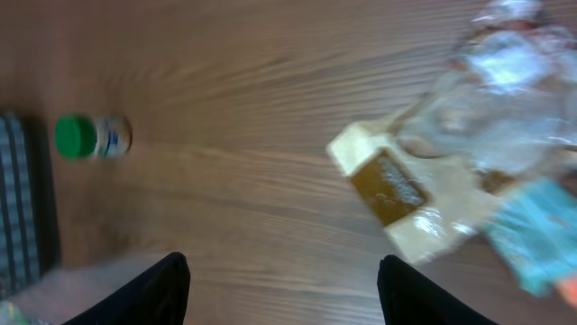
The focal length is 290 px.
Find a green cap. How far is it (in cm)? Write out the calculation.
Location: (75, 132)
Edge pixels: (75, 116), (75, 158)
Apparent span = 158 - 116 = 42 px
Real span ≈ 6.2 cm
Distance = focal length × real span / apparent span = 290 × 6.2 / 42 = 42.8 cm
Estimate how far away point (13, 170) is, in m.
0.531
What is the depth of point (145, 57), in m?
0.463
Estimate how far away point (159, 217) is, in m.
0.485
